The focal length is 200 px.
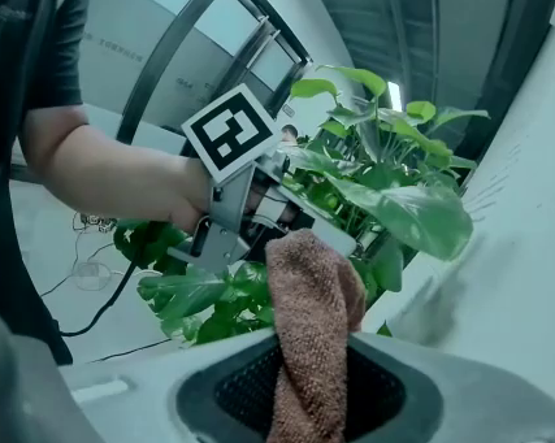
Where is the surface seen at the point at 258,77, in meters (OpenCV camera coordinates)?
(-0.313, -1.847, 2.253)

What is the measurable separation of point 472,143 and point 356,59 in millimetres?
2485

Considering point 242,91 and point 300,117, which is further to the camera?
point 300,117

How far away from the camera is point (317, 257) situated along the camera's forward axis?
9.4 centimetres

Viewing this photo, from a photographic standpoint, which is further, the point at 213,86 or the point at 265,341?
the point at 213,86

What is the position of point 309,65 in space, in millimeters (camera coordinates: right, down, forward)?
(390, -2333, 2480)

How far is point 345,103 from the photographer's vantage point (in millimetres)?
3411

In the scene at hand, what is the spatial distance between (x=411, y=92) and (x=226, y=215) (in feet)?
12.84

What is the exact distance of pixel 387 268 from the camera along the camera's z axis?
0.30 metres

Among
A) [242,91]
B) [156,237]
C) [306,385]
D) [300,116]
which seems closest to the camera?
[306,385]

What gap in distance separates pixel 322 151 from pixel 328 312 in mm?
339

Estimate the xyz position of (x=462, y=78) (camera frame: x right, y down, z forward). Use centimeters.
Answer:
(187.9, -159.7, 126.0)

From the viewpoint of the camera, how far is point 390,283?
29.4 centimetres

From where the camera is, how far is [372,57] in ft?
7.91

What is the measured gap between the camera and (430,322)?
324 mm

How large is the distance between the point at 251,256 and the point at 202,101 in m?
2.48

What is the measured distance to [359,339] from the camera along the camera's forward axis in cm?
7.6

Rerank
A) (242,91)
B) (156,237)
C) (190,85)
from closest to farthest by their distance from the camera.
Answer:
1. (242,91)
2. (156,237)
3. (190,85)

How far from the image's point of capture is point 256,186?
176 mm

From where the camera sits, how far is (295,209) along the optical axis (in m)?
0.18

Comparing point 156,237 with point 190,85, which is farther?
point 190,85

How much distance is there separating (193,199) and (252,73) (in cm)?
272.9

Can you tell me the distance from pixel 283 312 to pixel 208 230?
12.0cm
